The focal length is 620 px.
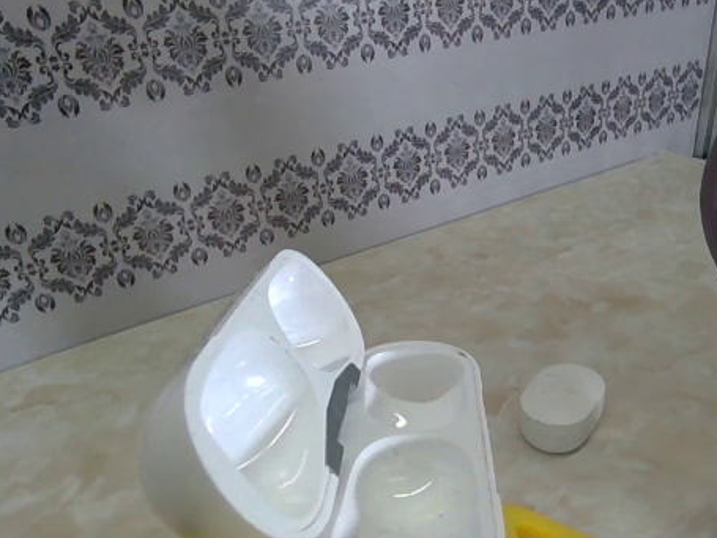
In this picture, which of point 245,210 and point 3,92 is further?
point 245,210

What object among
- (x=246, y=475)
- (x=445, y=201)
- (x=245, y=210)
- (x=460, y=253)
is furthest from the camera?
(x=445, y=201)

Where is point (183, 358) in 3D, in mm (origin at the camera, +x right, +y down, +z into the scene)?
(-129, 67, 467)

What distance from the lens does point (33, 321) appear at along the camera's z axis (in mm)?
481

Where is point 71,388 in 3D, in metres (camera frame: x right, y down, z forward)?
(-0.203, 0.085, 0.447)

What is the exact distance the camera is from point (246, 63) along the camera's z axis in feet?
1.634

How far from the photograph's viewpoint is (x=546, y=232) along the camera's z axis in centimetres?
59.2

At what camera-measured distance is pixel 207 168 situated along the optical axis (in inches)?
20.04

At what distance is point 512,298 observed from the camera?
48.9 cm

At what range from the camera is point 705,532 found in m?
0.273

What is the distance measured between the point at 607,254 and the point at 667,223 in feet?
0.311

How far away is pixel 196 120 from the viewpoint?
0.494 metres

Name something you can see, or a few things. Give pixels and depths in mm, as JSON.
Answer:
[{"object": "white charging case", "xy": [405, 530], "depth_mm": 68}]

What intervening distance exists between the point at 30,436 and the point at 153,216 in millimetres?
184

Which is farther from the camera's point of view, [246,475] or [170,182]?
[170,182]

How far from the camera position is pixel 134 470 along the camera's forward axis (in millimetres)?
363

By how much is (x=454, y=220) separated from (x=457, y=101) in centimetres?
11.8

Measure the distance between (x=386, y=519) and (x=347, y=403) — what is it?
21mm
